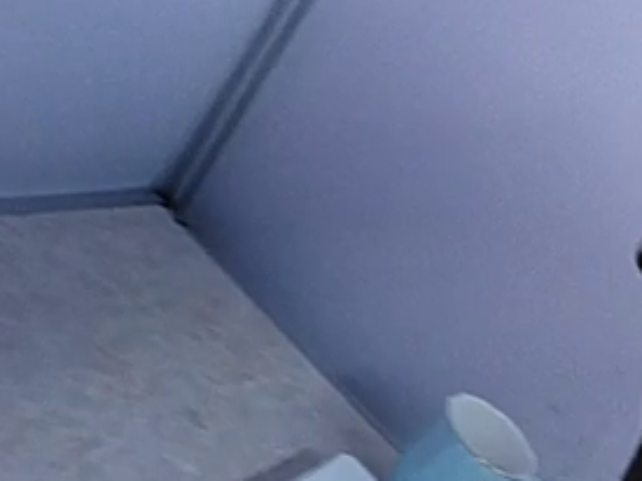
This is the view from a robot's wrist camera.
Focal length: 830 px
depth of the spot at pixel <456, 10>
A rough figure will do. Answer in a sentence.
The depth of the spot at pixel <456, 10> is 74 cm.
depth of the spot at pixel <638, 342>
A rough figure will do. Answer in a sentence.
The depth of the spot at pixel <638, 342> is 68 cm.
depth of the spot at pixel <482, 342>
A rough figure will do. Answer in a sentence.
The depth of the spot at pixel <482, 342> is 75 cm.
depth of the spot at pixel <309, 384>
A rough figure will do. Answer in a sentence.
The depth of the spot at pixel <309, 384> is 72 cm.
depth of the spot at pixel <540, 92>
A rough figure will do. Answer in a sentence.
The depth of the spot at pixel <540, 92> is 71 cm.
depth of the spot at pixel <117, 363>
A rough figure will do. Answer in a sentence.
The depth of the spot at pixel <117, 363> is 59 cm.
